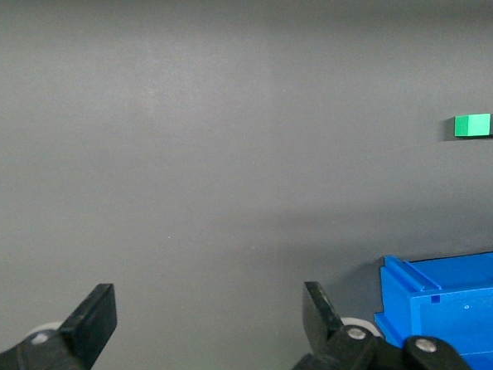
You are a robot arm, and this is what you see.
Query: How much does the wrist need to advance for the fingertips to be even with the blue bin at pixel [440, 299] in inches?
Result: Around 11.3in
Query: Say whether the arm needs to shift left or right to align with the blue bin at pixel [440, 299].
Result: Right
